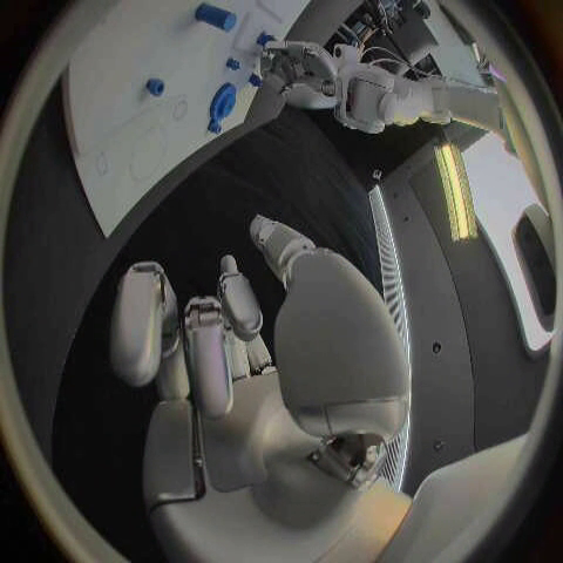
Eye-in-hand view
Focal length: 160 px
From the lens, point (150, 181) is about 17 cm away.
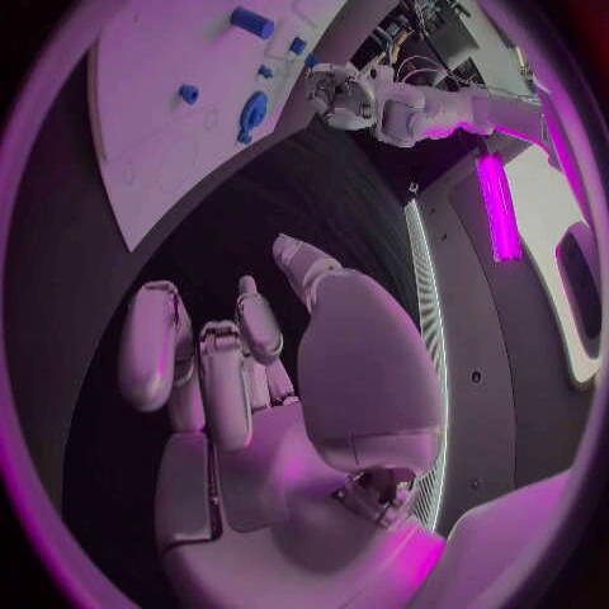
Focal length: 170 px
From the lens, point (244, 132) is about 23 cm away.
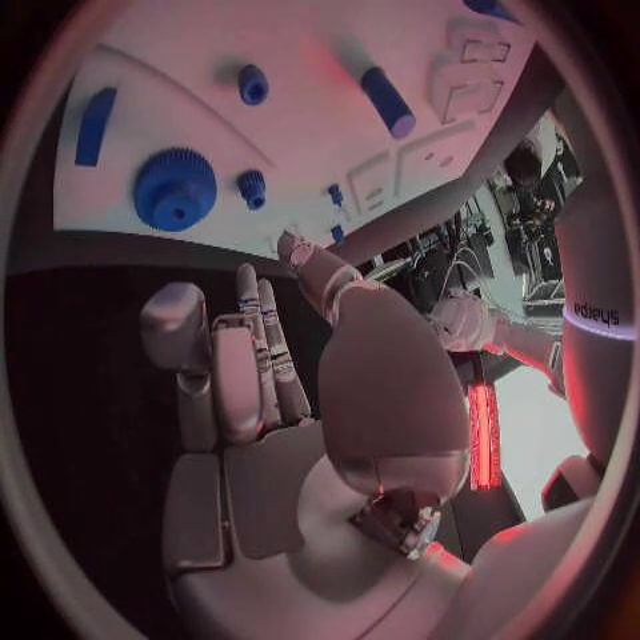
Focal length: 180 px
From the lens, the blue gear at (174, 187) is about 8 cm away.
